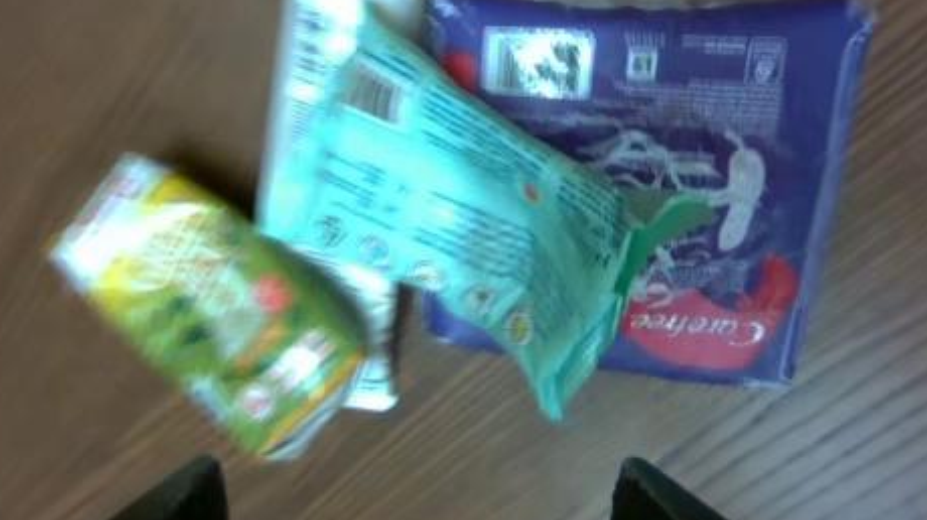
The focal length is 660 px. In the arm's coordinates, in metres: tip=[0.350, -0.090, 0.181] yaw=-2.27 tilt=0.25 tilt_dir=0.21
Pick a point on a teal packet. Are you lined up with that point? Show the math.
Teal packet: pixel (428, 196)
Where the gripper would land: (489, 270)
Error right in the image ≈ -0.019 m
Error up in the image ≈ 0.022 m
Image right, in the arm's axes = (cos(yaw), sin(yaw)) = (cos(-2.27), sin(-2.27)) = (-0.644, -0.765)
Image up, in the arm's axes = (-sin(yaw), cos(yaw)) = (0.765, -0.644)
Move = error right × image right + error up × image up = -0.019 × (-0.644, -0.765) + 0.022 × (0.765, -0.644) = (0.029, 0.000) m
Target = tip + move = (0.350, -0.090) + (0.029, 0.000) = (0.379, -0.090) m
Distance to move = √(0.029² + 0.000²) = 0.029 m
Lined up (within 0.02 m)? 0.029 ≥ 0.02, so no
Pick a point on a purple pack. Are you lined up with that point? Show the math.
Purple pack: pixel (688, 93)
Where the gripper would land: (489, 270)
Error right in the image ≈ 0.056 m
Error up in the image ≈ 0.052 m
Image right, in the arm's axes = (cos(yaw), sin(yaw)) = (cos(-2.27), sin(-2.27)) = (-0.644, -0.765)
Image up, in the arm's axes = (-sin(yaw), cos(yaw)) = (0.765, -0.644)
Move = error right × image right + error up × image up = 0.056 × (-0.644, -0.765) + 0.052 × (0.765, -0.644) = (0.004, -0.076) m
Target = tip + move = (0.350, -0.090) + (0.004, -0.076) = (0.354, -0.166) m
Distance to move = √(0.004² + (-0.076)²) = 0.076 m
Lined up (within 0.02 m)? 0.076 ≥ 0.02, so no
